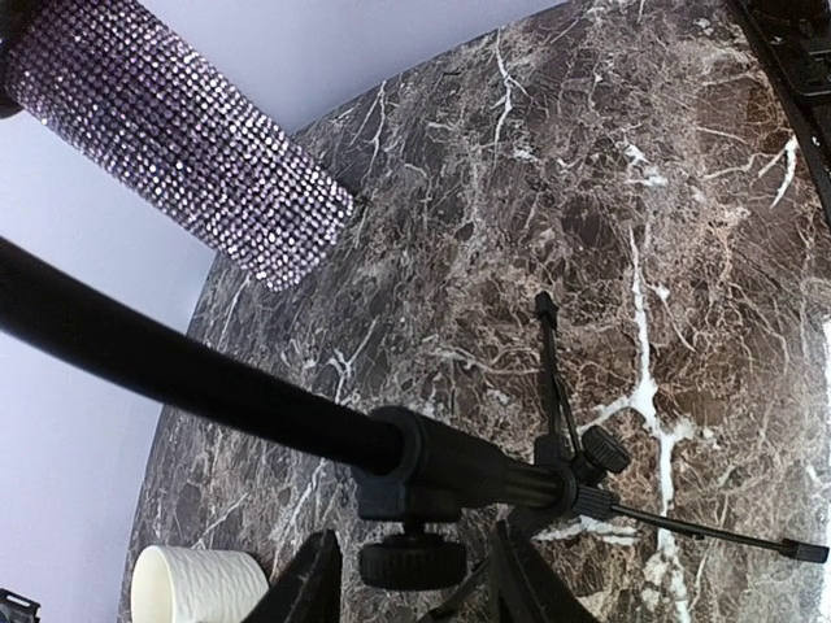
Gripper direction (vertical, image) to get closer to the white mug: down.
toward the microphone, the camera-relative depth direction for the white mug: closer
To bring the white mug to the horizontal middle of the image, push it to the right.
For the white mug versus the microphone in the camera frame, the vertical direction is down.
